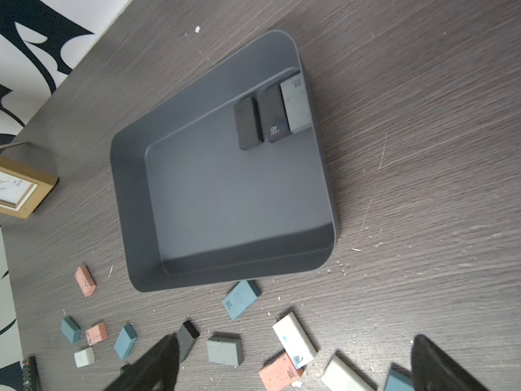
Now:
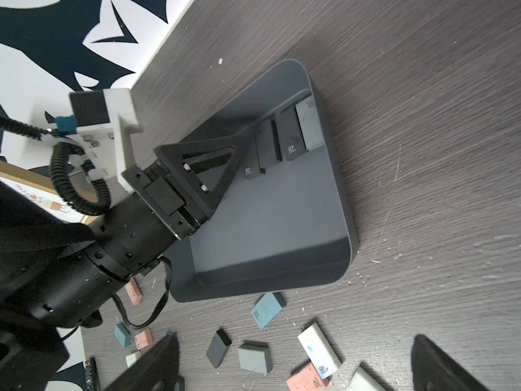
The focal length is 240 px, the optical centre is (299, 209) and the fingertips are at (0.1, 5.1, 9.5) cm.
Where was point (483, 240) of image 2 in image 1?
[460, 230]
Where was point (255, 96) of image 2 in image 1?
[236, 70]
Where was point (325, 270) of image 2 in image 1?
[305, 257]
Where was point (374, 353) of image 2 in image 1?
[351, 341]
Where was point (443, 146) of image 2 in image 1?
[427, 136]
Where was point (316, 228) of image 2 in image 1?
[297, 214]
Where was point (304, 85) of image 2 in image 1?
[292, 62]
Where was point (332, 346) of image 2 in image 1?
[307, 335]
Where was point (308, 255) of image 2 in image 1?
[287, 242]
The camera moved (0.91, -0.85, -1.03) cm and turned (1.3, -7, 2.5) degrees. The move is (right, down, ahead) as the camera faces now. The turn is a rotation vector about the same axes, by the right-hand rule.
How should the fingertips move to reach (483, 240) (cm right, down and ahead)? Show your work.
In image 1: (460, 230)
Lens distortion: small
Without the rotation = (460, 230) rotated by (-1.3, 7, -2.5) degrees = (508, 229)
Disparity in x = 508 - 483 = 25 px
Pixels from centre = 508 - 299 = 209 px
Depth = (focal length * move right - pixels from centre * move ahead) / disparity = (240 * 0.91 - 209 * (-1.03)) / 25 = (218.4 - (-215.27)) / 25 = 433.67 / 25 = 17.3 cm
Right of the camera = (x - centre x) * depth / focal length = (483 - 299) * 17.3 / 240 = 13.3 cm
Down from the camera = (y - centre y) * depth / focal length = (240 - 209) * 17.3 / 240 = 2.2 cm
From the fingertips = (right, down, depth) - fingertips = (13.3, 2.2, 17.3) - (0.1, 5.1, 9.5) = (13.2, -2.9, 7.8) cm
Between the fingers? no
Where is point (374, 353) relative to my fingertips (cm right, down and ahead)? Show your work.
In image 1: (351, 341)
Lens distortion: small, but non-square pixels can throw off triangulation
Depth by eye ~ 22.0 cm
Right of the camera ~ 6.9 cm
Down from the camera ~ 12.4 cm
From the fingertips = (right, down, depth) - fingertips = (6.9, 12.4, 22.0) - (0.1, 5.1, 9.5) = (6.8, 7.3, 12.5) cm
Between the fingers? no
